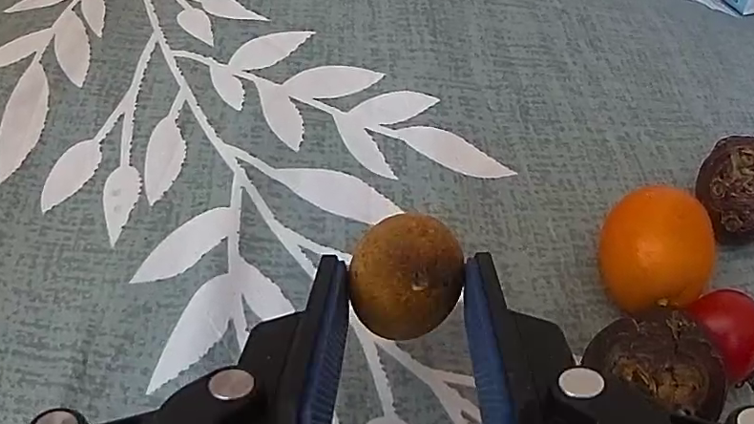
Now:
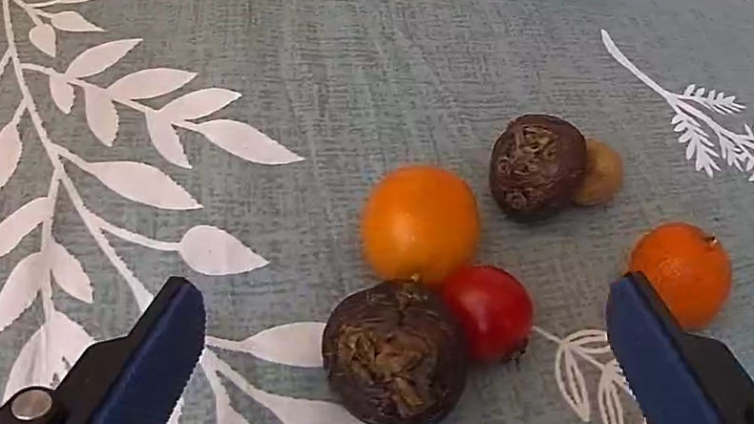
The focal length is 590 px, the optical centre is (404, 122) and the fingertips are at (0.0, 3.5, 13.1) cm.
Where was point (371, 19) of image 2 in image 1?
[556, 29]
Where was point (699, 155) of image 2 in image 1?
out of view
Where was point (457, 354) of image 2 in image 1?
[722, 382]
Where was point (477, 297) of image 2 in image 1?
[725, 323]
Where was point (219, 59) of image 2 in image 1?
[408, 60]
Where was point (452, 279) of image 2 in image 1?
[699, 304]
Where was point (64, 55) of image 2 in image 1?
[224, 44]
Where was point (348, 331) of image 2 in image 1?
[622, 364]
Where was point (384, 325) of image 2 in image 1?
[659, 356]
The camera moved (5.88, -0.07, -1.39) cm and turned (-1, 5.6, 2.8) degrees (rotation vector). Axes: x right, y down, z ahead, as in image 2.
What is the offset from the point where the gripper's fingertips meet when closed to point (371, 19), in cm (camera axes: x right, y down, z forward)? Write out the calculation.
In image 1: (556, 29)
Lens distortion: small
Corrected for the turn = (556, 29) rotated by (1, -5.6, -2.8) degrees = (491, 15)
Shift in x = 491 - 371 = 120 px
Pixels from centre = 491 - 404 = 87 px
Depth = (focal length · move right - pixels from centre · move ahead) / shift = (590 · 5.88 - 87 · (-1.39)) / 120 = (3469.2 - (-120.93)) / 120 = 3590.13 / 120 = 29.9 cm
Right of the camera = (x - centre x) · depth / focal length = (371 - 404) · 29.9 / 590 = -1.7 cm
Down from the camera = (y - centre y) · depth / focal length = (19 - 122) · 29.9 / 590 = -5.2 cm
From the fingertips = (right, down, depth) - fingertips = (-1.7, -5.2, 29.9) - (0.0, 3.5, 13.1) = (-1.7, -8.7, 16.8) cm
Between the fingers? no
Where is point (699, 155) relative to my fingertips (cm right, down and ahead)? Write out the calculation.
In image 1: out of view, so can't triangulate
Depth by eye ≈ 26.3 cm
Right of the camera ≈ 14.5 cm
Down from the camera ≈ 1.6 cm
From the fingertips = (right, down, depth) - fingertips = (14.5, 1.6, 26.3) - (0.0, 3.5, 13.1) = (14.5, -1.9, 13.2) cm
Between the fingers? no
